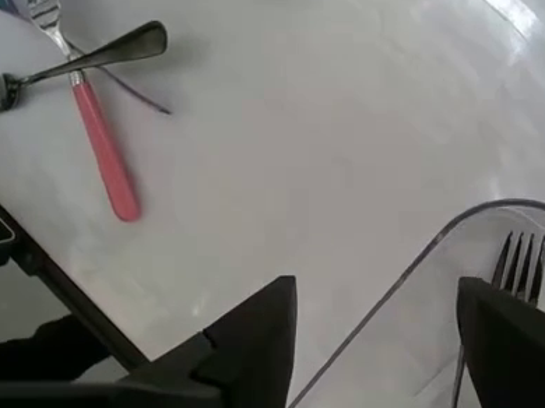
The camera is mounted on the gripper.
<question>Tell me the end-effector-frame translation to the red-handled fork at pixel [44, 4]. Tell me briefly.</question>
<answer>Move 21.4 cm left, 8.6 cm up and 24.6 cm forward.</answer>
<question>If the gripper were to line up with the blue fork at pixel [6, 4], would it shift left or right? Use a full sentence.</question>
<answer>For alignment with the blue fork at pixel [6, 4], the direction of travel is left.</answer>
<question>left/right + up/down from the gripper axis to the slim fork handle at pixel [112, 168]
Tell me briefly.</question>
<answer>Move 16.6 cm left and 2.0 cm down.</answer>
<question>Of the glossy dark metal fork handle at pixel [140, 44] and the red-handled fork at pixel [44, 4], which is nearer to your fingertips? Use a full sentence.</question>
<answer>Given the glossy dark metal fork handle at pixel [140, 44] and the red-handled fork at pixel [44, 4], the closer one to the gripper is the glossy dark metal fork handle.</answer>
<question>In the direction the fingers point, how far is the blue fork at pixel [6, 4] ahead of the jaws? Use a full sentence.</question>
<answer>Looking down the gripper's axis, the fingertips are behind the blue fork at pixel [6, 4] by 25.5 cm.</answer>
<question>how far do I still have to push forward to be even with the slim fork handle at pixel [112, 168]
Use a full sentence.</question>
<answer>In the gripper's forward direction, the gap from the tips to the slim fork handle at pixel [112, 168] measures 20.9 cm.</answer>
